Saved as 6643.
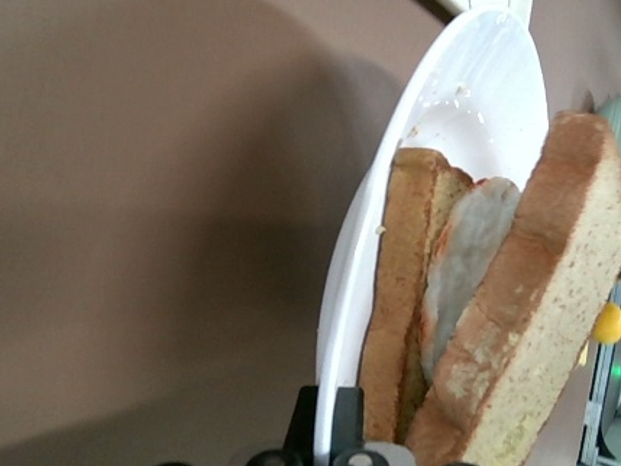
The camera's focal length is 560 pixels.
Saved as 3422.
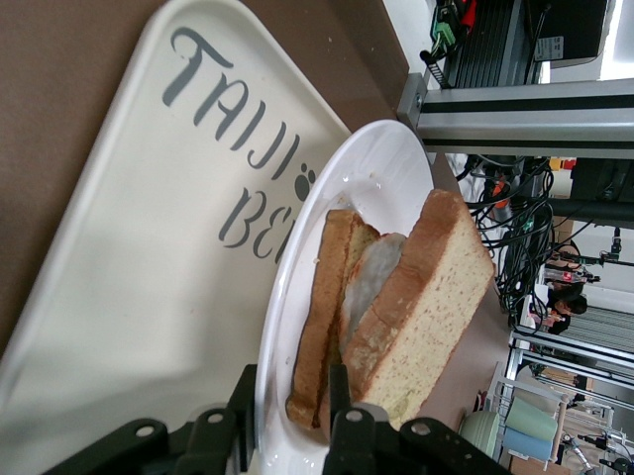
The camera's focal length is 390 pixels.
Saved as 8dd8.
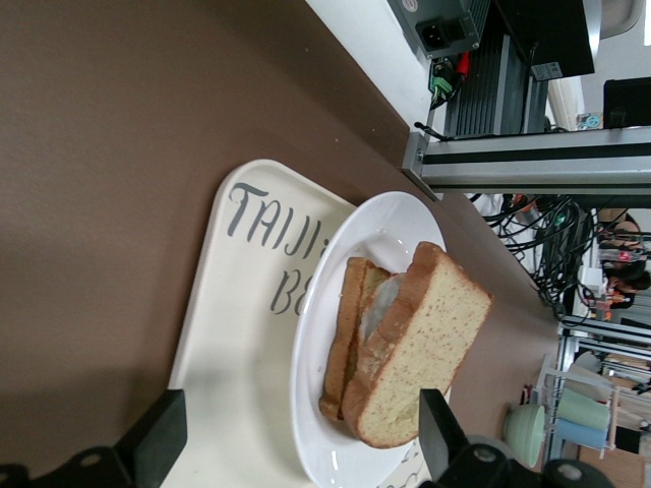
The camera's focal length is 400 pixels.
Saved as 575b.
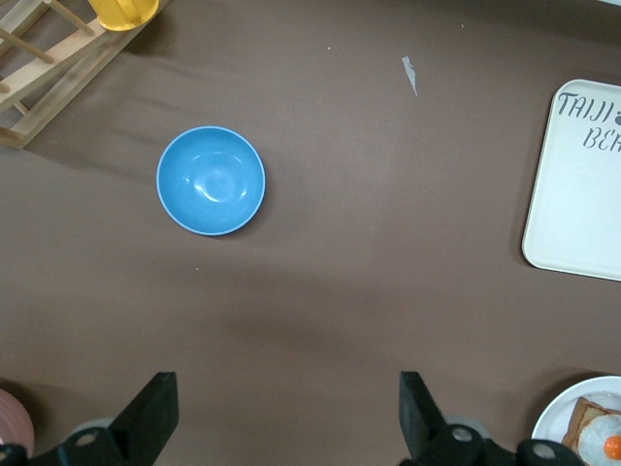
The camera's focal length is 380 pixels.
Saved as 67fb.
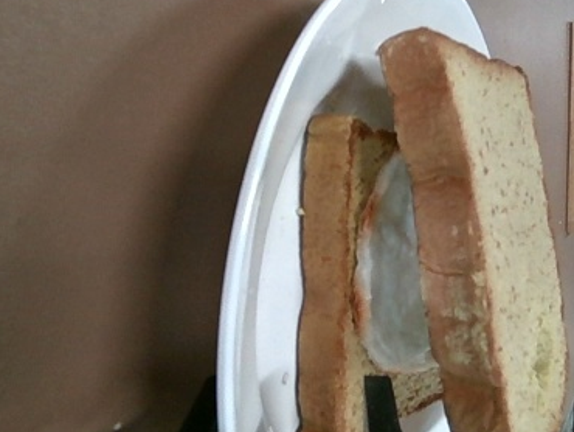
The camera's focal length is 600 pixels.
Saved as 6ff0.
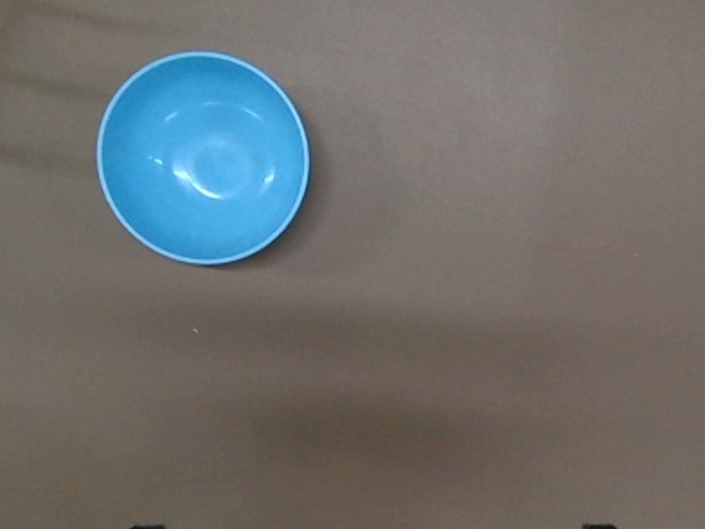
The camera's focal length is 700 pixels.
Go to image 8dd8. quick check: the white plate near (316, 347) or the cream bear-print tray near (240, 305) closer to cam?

The cream bear-print tray, it seems.

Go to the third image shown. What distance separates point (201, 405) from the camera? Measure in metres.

Estimated at 0.209 m.

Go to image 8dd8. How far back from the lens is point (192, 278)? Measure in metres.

Maybe 0.200 m.

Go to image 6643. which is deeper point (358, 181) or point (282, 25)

Point (358, 181) sits farther back.

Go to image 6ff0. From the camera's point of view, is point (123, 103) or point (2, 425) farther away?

Point (2, 425) lies farther out.

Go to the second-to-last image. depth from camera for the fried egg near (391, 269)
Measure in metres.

Approximately 0.186 m.

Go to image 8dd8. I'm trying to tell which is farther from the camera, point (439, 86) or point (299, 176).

Point (439, 86) is the farther one.

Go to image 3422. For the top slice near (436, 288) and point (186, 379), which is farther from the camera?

The more distant is the top slice near (436, 288).

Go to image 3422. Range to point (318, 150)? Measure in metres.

Approximately 0.211 m.

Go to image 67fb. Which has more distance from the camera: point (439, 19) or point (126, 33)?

Point (439, 19) is more distant.

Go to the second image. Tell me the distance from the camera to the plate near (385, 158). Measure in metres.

0.217 m or so.

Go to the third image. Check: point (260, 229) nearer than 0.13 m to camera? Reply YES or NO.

NO.

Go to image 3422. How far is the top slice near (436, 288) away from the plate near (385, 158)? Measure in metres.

Somewhere around 0.078 m.

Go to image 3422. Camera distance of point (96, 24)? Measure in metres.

Close to 0.114 m.

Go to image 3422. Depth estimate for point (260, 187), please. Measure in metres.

0.178 m or so.

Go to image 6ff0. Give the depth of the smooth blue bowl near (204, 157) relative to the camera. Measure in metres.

I'd say 0.495 m.

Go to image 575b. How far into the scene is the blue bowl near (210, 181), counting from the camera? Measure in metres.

Estimated at 0.501 m.

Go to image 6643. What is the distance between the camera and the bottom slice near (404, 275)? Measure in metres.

Maybe 0.174 m.

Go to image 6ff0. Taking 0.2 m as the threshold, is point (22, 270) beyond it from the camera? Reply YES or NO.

YES.

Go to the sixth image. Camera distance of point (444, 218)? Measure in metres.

I'd say 0.504 m.

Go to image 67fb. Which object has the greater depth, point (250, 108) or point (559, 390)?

It's point (559, 390).

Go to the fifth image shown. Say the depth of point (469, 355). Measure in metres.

About 0.165 m from the camera.

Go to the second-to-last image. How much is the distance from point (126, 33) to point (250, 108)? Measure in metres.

Roughly 0.048 m in a straight line.

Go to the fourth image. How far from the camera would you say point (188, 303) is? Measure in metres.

Its depth is about 0.530 m.

